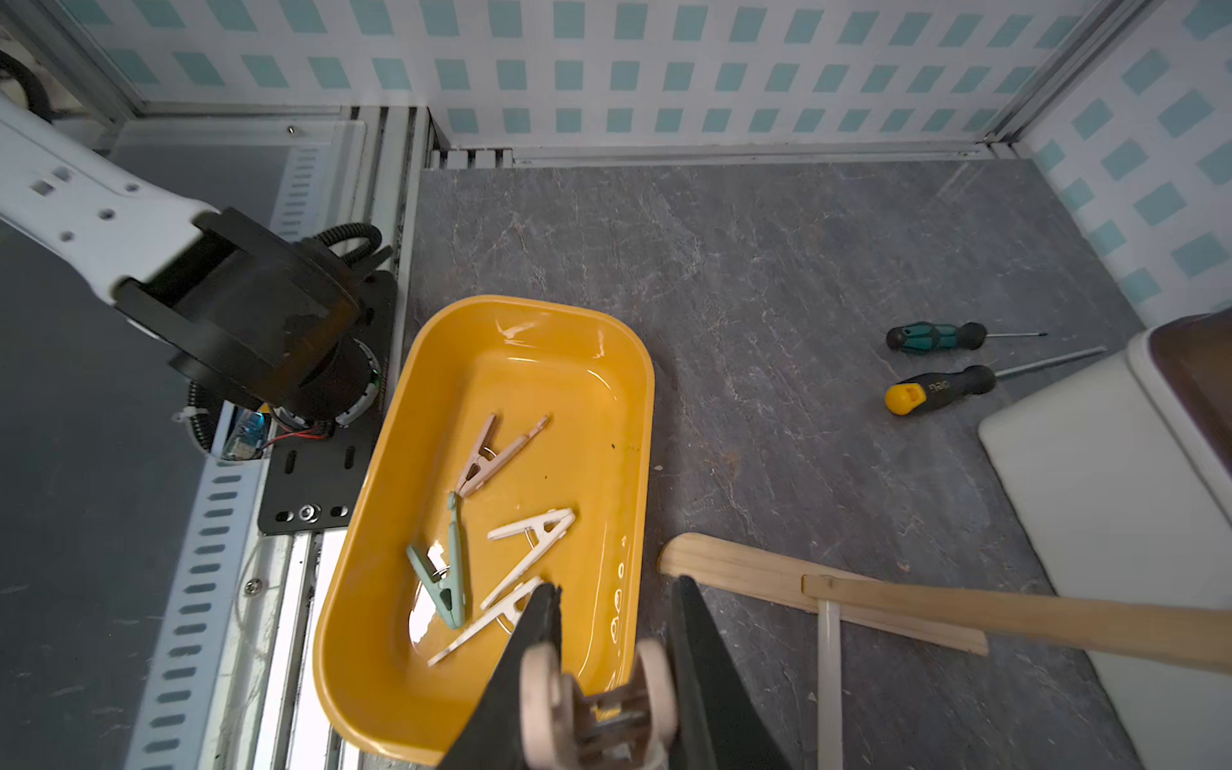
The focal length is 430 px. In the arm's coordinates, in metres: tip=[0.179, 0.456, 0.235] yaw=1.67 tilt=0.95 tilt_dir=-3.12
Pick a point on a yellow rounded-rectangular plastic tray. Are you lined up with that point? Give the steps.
Yellow rounded-rectangular plastic tray: at (642, 412)
Spot straight below the gripper: (575, 617)
Offset right in the image ≈ 0.037 m
Offset up in the image ≈ 0.112 m
Image right, in the arm's axes = (cos(yaw), sin(yaw)) = (cos(1.67), sin(1.67)) = (-0.099, 0.995)
Image up, in the arm's axes = (-sin(yaw), cos(yaw)) = (-0.995, -0.099)
Move = offset right × image right + offset up × image up = 0.037 × (-0.099, 0.995) + 0.112 × (-0.995, -0.099) = (-0.115, 0.026) m
Goal = tip + move = (0.179, 0.456) + (-0.115, 0.026) = (0.064, 0.482) m
Length of the move = √((-0.115)² + 0.026²) = 0.118 m
Lined up (within 0.02 m)? 0.118 ≥ 0.02, so no
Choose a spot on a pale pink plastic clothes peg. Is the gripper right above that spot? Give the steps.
Pale pink plastic clothes peg: at (587, 700)
Spot straight below the gripper: (575, 617)
Offset right in the image ≈ -0.005 m (measured in the arm's xy plane; from this camera angle, the point appears right of the landing spot)
Offset up in the image ≈ -0.012 m
Image right, in the arm's axes = (cos(yaw), sin(yaw)) = (cos(1.67), sin(1.67)) = (-0.099, 0.995)
Image up, in the arm's axes = (-sin(yaw), cos(yaw)) = (-0.995, -0.099)
Move = offset right × image right + offset up × image up = -0.005 × (-0.099, 0.995) + (-0.012) × (-0.995, -0.099) = (0.012, -0.004) m
Goal = tip + move = (0.179, 0.456) + (0.012, -0.004) = (0.191, 0.452) m
Length of the move = √(0.012² + (-0.004)²) = 0.013 m
Lined up (within 0.02 m)? 0.013 < 0.02, so yes
